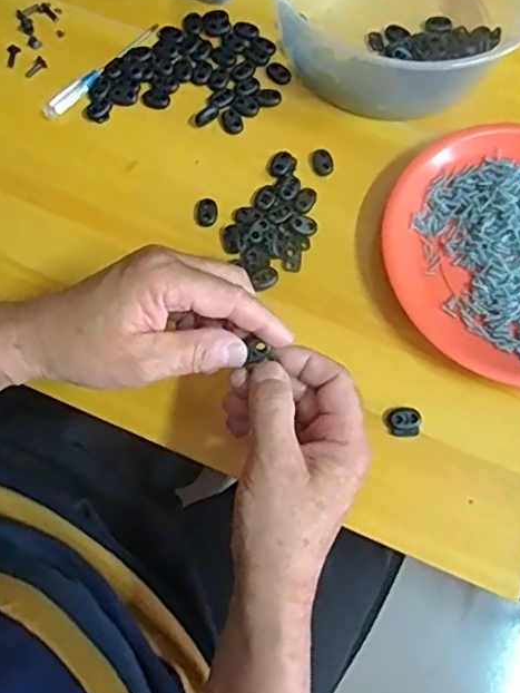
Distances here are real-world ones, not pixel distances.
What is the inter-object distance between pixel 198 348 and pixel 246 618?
0.456 feet

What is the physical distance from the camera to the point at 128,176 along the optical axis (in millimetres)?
493

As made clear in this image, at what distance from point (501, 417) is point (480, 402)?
0.016 m

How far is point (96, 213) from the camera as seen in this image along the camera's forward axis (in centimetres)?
49.0

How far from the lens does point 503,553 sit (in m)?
0.432

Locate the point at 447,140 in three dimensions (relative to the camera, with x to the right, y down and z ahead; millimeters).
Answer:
(140, -153, 470)

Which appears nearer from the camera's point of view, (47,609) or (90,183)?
(47,609)

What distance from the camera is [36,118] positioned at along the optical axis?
1.656 feet

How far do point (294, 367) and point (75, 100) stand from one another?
11.60 inches

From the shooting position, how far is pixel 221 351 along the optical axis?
363 mm

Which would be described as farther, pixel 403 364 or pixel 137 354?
pixel 403 364

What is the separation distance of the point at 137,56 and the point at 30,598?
15.73 inches

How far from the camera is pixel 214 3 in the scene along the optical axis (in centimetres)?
52.6

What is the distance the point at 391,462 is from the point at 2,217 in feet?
1.099

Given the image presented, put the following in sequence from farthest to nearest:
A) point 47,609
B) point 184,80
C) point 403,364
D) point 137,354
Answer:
point 184,80 > point 403,364 > point 47,609 > point 137,354

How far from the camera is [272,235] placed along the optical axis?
0.471m

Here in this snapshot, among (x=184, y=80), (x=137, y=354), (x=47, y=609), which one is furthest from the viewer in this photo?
(x=184, y=80)

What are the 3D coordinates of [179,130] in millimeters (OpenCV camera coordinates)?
(-63, -171, 501)

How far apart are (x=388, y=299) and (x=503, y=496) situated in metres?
0.152

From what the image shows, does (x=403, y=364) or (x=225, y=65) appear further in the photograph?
(x=225, y=65)

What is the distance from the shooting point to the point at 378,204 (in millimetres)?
490

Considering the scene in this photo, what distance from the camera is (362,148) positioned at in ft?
1.624

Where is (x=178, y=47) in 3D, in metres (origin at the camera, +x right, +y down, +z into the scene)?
(-0.068, -0.248, 0.518)
